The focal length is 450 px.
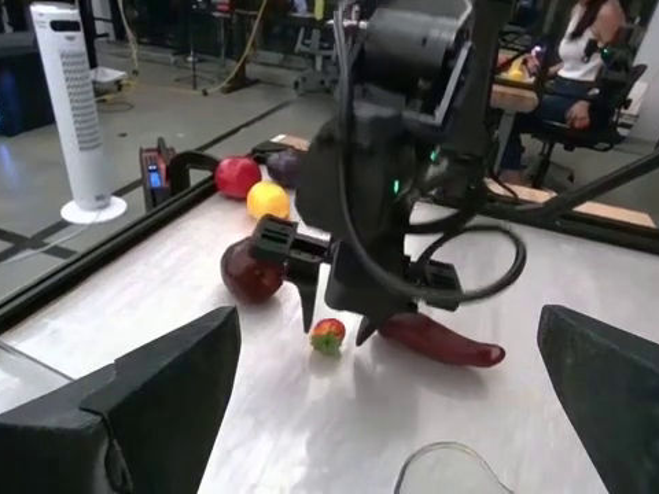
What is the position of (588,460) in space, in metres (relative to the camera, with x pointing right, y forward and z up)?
(0.214, 0.353, -0.176)

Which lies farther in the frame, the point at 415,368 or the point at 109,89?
the point at 109,89

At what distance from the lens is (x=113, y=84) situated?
3823mm

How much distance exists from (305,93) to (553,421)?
4.721 meters

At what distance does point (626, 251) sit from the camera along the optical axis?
0.678m

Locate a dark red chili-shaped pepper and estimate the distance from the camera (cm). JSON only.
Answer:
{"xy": [441, 340], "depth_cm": 41.5}

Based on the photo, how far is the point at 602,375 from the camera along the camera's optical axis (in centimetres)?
8.1

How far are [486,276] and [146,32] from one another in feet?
18.117

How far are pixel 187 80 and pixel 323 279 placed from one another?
15.708ft

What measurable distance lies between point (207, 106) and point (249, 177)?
3.640 metres

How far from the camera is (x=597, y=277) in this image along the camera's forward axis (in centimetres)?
60.4

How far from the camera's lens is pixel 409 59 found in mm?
271

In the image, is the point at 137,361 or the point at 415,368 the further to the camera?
the point at 415,368

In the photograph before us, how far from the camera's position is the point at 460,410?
0.386 meters

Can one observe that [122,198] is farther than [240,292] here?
Yes

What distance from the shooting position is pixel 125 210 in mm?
2284

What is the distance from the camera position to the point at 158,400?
0.232 ft

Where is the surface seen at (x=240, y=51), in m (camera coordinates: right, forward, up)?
(-0.946, 4.823, 2.101)
